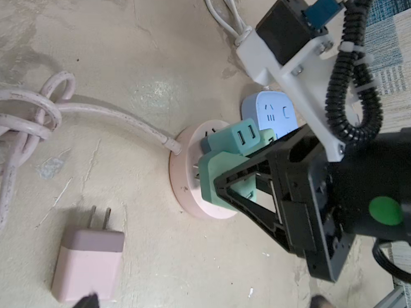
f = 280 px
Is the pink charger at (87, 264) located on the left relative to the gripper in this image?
yep
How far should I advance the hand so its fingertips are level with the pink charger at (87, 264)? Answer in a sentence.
In the pointing direction, the distance still to close between the jaws and the pink charger at (87, 264) is 0.076 metres.
